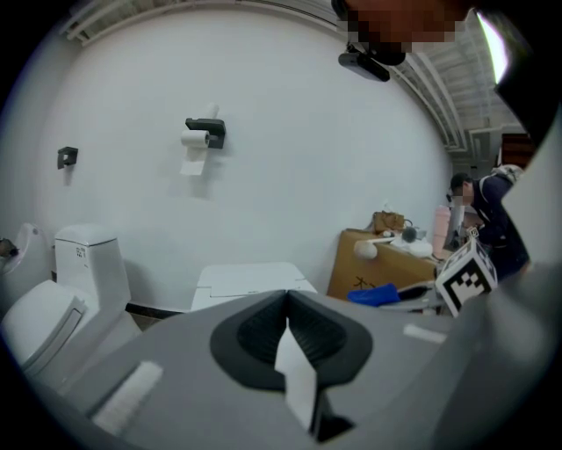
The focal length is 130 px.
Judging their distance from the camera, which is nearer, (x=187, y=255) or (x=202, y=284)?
(x=202, y=284)

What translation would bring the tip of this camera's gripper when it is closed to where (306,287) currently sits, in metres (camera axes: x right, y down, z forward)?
(0.072, 0.182, 0.348)

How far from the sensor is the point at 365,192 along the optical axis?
0.844 metres

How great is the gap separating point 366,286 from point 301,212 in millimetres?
521

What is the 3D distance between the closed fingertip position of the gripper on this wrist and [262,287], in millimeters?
369

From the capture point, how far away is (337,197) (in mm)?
779

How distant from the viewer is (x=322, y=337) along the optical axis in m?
0.064

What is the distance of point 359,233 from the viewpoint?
79.4 cm

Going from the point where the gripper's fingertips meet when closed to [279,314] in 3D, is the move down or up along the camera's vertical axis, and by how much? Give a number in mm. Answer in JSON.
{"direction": "down", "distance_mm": 19}

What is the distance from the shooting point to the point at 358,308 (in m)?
0.067

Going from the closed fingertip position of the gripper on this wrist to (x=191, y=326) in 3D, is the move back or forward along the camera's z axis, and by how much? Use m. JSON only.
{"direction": "back", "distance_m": 0.061}

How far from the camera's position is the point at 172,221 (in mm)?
539

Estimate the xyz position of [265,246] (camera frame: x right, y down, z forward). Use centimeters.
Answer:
(-10.1, 12.0, 70.1)

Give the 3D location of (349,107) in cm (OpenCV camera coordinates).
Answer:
(45.5, -82.3, 69.4)

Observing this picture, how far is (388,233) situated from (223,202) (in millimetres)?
972

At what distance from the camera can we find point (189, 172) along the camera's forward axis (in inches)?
18.58

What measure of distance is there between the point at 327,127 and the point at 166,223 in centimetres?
104.6

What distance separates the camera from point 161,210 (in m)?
0.512

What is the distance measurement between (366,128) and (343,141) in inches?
11.68

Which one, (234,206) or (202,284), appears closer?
(202,284)

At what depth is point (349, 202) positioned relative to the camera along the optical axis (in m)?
0.813

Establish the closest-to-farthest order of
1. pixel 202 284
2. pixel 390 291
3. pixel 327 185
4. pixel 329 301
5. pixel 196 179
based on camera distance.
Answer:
pixel 329 301 < pixel 390 291 < pixel 202 284 < pixel 196 179 < pixel 327 185

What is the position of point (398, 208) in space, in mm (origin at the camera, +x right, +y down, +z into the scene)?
(1063, -146, 1007)

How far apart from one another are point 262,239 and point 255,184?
0.940ft

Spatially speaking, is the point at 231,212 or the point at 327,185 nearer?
the point at 231,212

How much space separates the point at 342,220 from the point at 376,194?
1.281ft

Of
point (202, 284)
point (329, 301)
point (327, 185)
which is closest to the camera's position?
point (329, 301)
